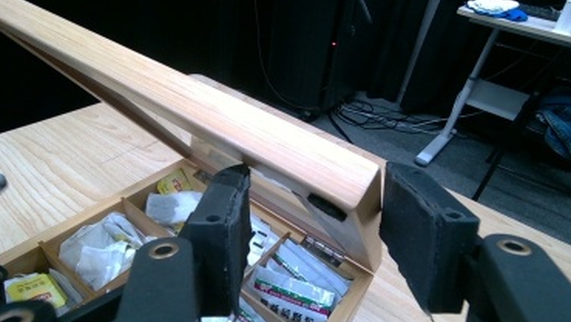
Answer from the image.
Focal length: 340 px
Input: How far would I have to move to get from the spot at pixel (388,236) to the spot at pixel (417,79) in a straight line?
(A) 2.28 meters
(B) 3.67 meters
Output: A
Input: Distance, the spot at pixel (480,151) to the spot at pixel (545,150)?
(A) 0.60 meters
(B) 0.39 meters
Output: B
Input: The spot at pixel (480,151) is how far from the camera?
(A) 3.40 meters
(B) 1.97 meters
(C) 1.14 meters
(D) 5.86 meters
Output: B
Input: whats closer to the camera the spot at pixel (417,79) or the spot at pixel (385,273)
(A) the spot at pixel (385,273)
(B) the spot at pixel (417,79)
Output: A
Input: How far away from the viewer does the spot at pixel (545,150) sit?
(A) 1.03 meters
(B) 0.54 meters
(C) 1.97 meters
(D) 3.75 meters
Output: C
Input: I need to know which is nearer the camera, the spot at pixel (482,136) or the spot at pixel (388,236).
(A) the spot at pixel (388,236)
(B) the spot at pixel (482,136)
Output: A
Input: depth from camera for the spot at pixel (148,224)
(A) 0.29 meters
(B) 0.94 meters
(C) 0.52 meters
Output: A
